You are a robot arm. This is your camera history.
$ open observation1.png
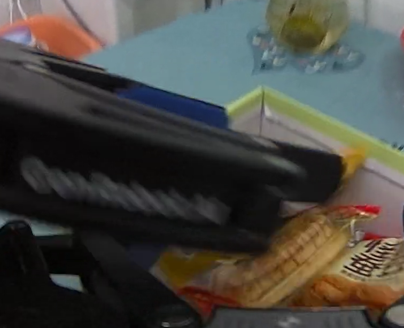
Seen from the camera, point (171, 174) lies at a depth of 7 cm.
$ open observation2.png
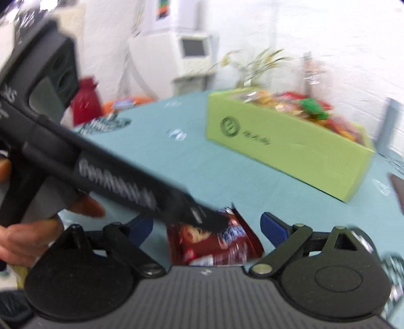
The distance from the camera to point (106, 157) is 7 cm.
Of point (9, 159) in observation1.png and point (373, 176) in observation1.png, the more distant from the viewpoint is point (373, 176) in observation1.png.
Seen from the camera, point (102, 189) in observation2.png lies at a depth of 7 cm.
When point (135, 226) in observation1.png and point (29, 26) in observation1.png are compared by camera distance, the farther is point (29, 26) in observation1.png.
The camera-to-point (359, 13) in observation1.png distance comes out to 56 cm.
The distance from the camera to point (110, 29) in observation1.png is 68 cm.
